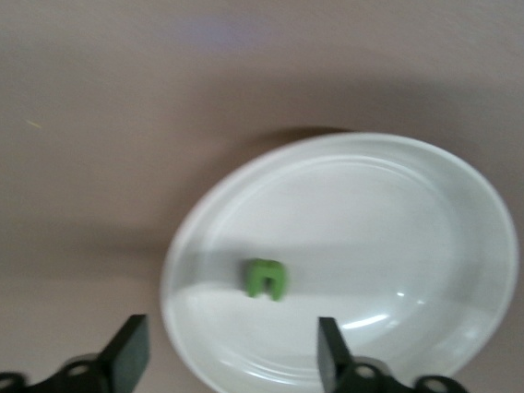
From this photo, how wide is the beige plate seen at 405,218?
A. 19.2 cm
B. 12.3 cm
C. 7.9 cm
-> A
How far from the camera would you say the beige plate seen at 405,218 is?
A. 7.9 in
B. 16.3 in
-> A
